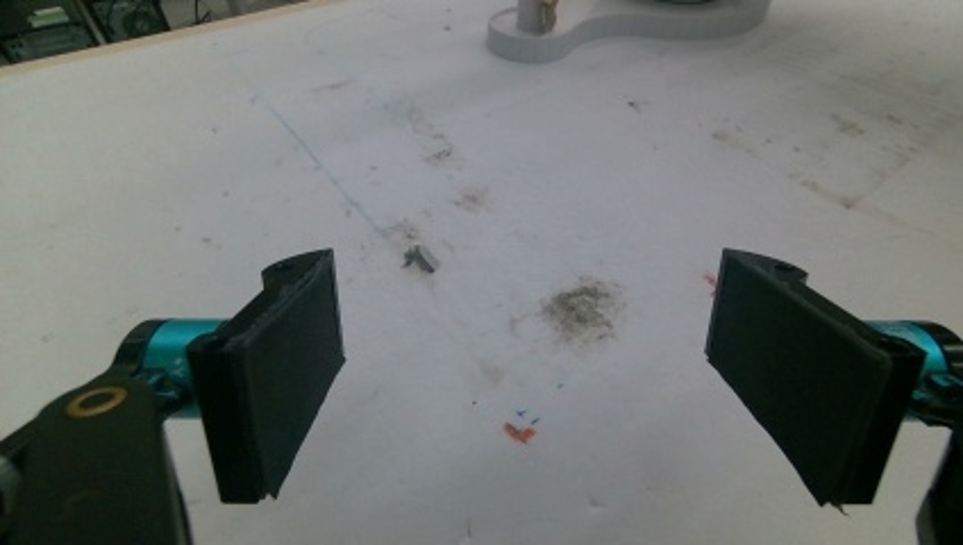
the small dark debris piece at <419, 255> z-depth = 20.1 cm
